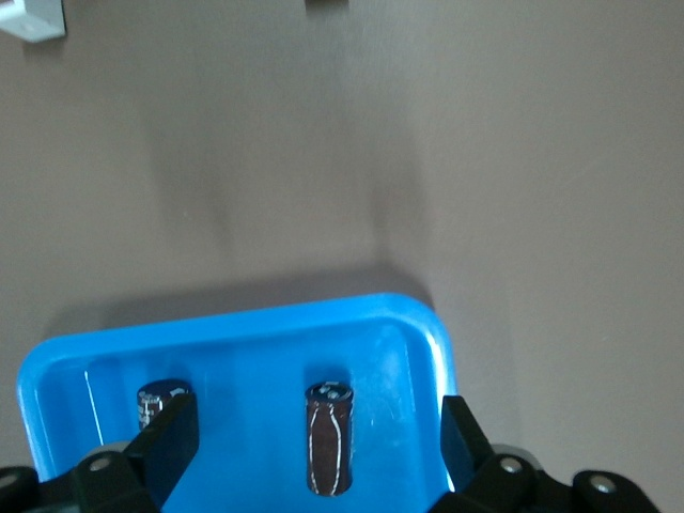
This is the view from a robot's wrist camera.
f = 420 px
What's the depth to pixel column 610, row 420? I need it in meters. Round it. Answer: Around 0.26 meters.
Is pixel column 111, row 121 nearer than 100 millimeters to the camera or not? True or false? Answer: False.
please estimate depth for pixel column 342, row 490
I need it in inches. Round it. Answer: Around 10 inches.
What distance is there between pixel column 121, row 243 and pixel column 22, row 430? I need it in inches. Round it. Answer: Around 6 inches.
